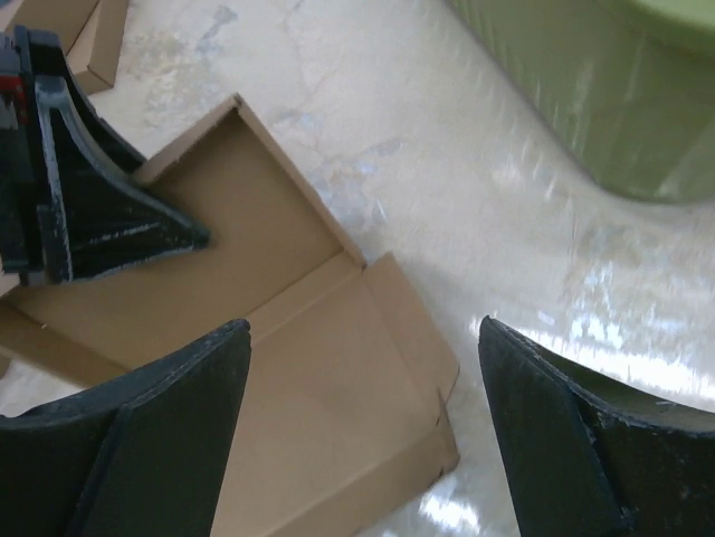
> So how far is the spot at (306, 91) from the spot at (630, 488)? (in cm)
38
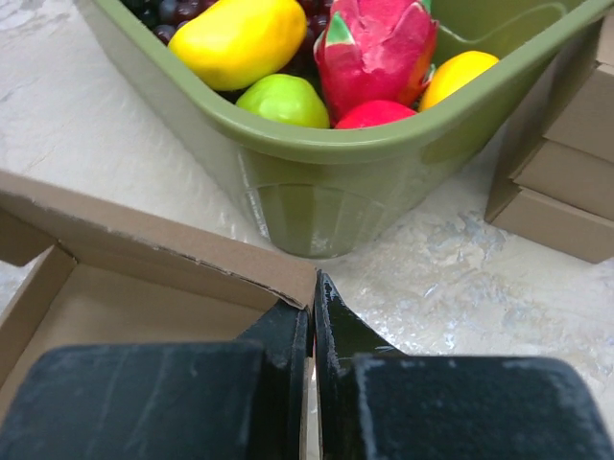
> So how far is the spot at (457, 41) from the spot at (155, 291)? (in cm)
33
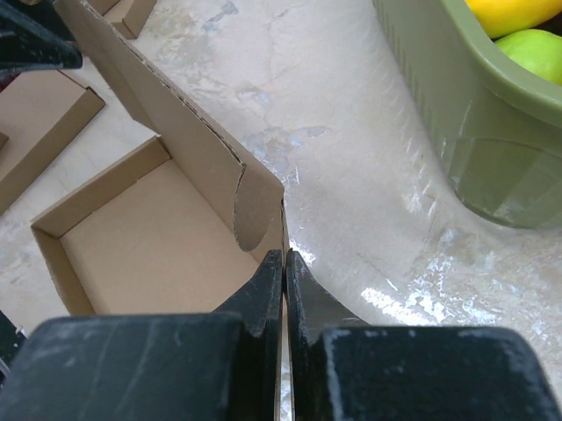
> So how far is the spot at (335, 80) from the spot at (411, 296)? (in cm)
24
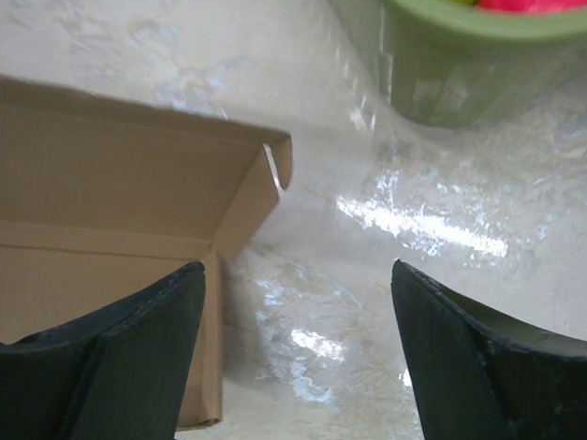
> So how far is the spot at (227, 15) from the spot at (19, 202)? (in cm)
23
